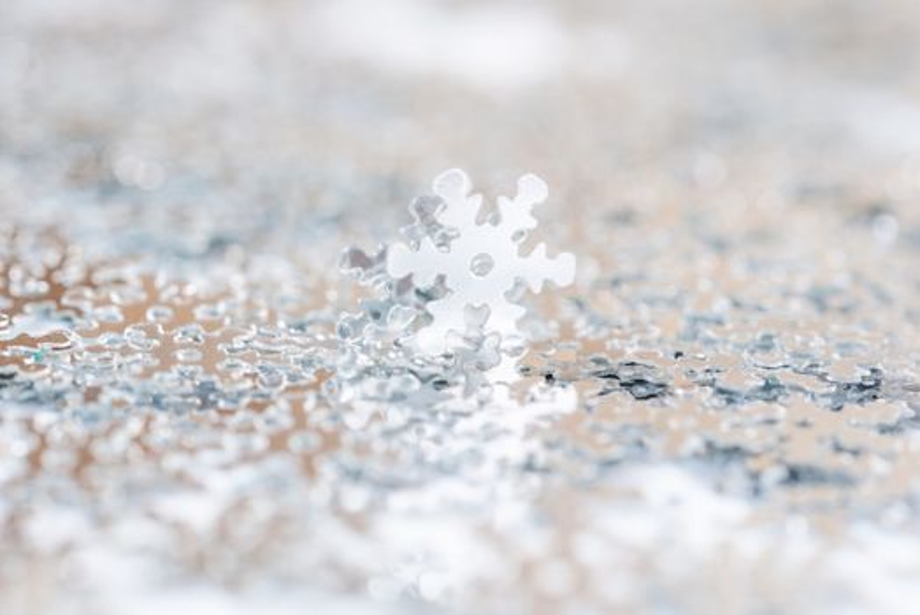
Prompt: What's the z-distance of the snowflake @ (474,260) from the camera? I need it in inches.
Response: 4 inches

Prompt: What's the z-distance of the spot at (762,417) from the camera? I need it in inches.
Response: 4 inches

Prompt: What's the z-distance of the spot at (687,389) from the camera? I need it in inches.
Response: 4 inches

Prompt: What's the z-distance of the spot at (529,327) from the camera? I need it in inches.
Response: 4 inches

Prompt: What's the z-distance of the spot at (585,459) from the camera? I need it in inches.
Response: 3 inches

